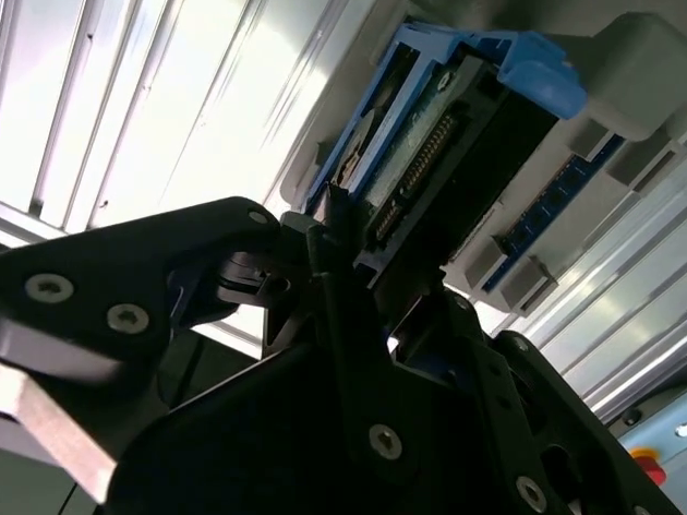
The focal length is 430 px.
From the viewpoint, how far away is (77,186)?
11.97 inches

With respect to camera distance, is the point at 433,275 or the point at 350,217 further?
the point at 350,217

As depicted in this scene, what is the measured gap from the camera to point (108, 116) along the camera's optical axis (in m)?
0.280

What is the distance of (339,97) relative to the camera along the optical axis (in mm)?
269

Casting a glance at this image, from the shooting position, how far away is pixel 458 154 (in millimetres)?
106

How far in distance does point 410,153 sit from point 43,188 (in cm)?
29.8

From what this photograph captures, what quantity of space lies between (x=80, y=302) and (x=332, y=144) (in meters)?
0.231

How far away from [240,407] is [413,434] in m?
0.028

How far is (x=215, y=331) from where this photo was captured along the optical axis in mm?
366

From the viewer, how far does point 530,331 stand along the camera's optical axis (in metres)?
0.365

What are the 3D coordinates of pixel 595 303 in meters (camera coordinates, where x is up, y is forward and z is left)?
(-0.038, 0.350, -0.205)

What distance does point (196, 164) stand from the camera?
0.295 metres

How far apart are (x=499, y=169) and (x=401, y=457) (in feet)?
0.237

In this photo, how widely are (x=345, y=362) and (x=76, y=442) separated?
0.137ft

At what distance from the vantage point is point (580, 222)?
0.305 m

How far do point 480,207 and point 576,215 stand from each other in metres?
0.230

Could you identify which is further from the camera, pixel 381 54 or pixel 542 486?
pixel 381 54

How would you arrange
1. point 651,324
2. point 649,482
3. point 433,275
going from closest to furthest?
point 649,482 < point 433,275 < point 651,324

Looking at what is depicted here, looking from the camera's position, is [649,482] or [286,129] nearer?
[649,482]

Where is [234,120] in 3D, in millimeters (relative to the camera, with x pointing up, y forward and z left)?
(89, 280, 70)

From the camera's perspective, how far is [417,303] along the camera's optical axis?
0.422ft

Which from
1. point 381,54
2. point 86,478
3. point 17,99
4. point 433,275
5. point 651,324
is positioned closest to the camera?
point 86,478

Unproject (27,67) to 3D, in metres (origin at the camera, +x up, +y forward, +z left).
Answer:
(0.118, 0.265, 0.196)
